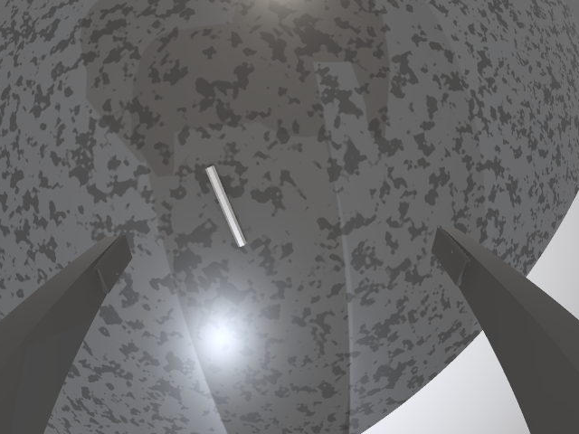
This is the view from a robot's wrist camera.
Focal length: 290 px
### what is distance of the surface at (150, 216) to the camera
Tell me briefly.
I'd say 13.2 cm.

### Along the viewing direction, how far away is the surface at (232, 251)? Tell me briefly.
The camera is 14.0 cm from the surface at (232, 251).

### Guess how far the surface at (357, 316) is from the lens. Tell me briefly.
Somewhere near 15.4 cm.

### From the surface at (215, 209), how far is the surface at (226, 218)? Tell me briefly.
Close to 0.7 cm.

